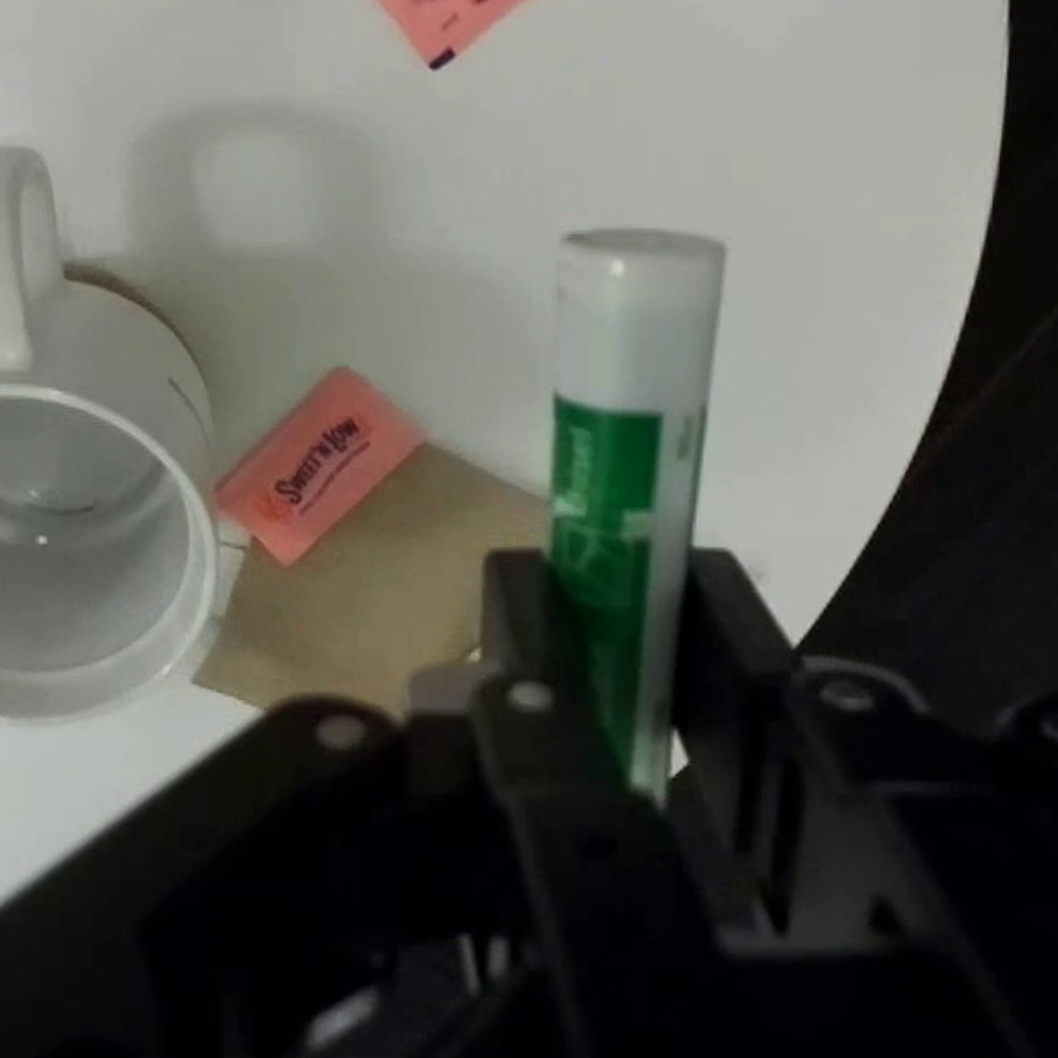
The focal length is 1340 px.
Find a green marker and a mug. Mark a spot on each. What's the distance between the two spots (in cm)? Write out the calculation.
Green marker: at (640, 277), depth: about 14.5 cm
Mug: at (19, 513), depth: about 41.0 cm
Offset across the image: about 13.9 cm
Depth offset = 41.0 - 14.5 = 26.5 cm
Straight-line distance = sqrt(offset across the image^2 + depth offset^2) = sqrt(13.9^2 + 26.5^2) = 29.9 cm
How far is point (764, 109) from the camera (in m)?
0.395
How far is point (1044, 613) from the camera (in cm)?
139.5
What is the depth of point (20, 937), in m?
0.094
